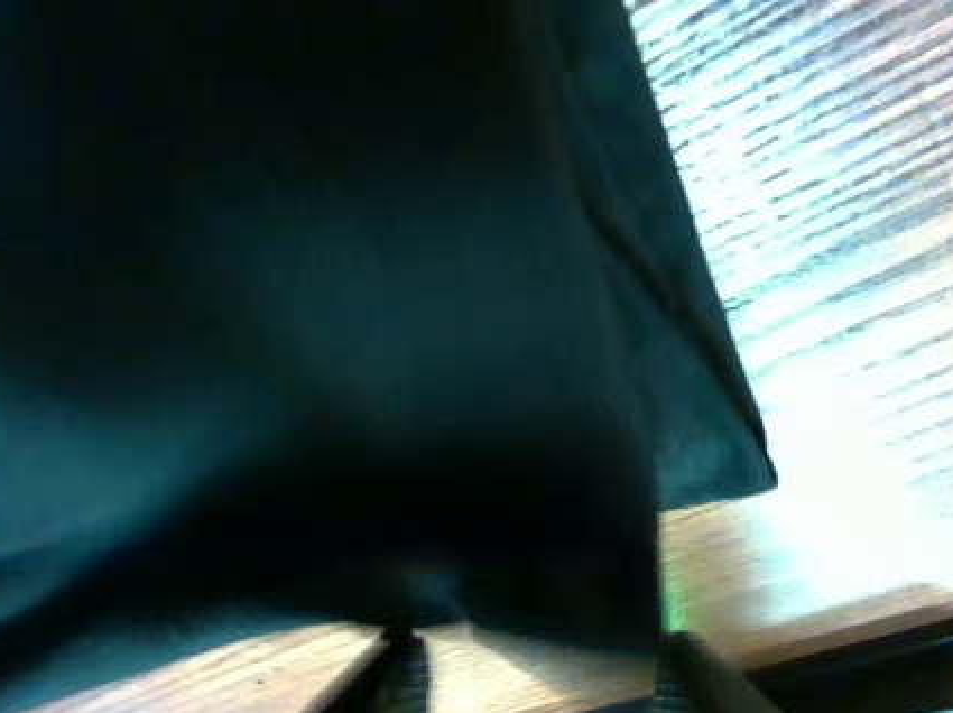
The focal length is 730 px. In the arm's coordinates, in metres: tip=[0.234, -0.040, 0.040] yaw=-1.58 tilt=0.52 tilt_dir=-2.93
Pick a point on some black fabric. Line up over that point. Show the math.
Black fabric: pixel (283, 366)
Spot straight below the gripper: (509, 433)
Offset right in the picture ~ -0.031 m
Offset up in the picture ~ 0.016 m
Picture right, in the arm's axes = (cos(yaw), sin(yaw)) = (cos(-1.58), sin(-1.58)) = (-0.009, -1.000)
Picture up, in the arm's axes = (-sin(yaw), cos(yaw)) = (1.000, -0.009)
Move = offset right * picture right + offset up * picture up = -0.031 * (-0.009, -1.000) + 0.016 * (1.000, -0.009) = (0.016, 0.031) m
New position = tip + move = (0.234, -0.040) + (0.016, 0.031) = (0.250, -0.009) m
Length of the move = sqrt(0.016**2 + 0.031**2) = 0.035 m
Lined up before moving (within 0.02 m)? 0.035 >= 0.02, so no
